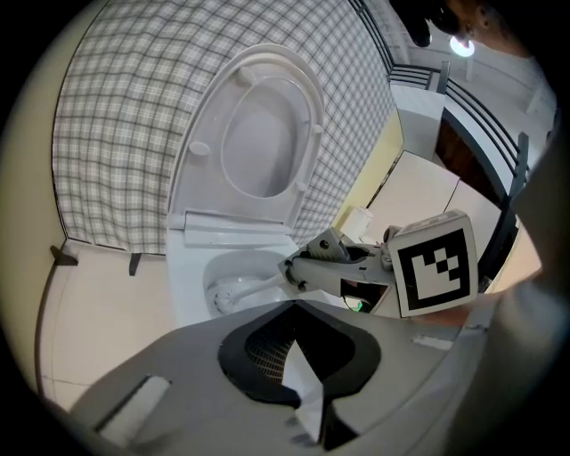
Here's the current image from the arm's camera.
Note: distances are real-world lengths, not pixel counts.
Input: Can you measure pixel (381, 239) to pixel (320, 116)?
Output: 68.6in.
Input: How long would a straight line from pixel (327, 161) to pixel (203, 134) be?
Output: 30.2in.
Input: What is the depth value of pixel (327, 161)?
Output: 31.2in.
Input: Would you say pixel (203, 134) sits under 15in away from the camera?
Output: Yes.
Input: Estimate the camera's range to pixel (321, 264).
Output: 5.9in.
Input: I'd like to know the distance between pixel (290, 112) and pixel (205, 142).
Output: 10.9in.
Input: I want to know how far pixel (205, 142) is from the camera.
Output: 8.4in.
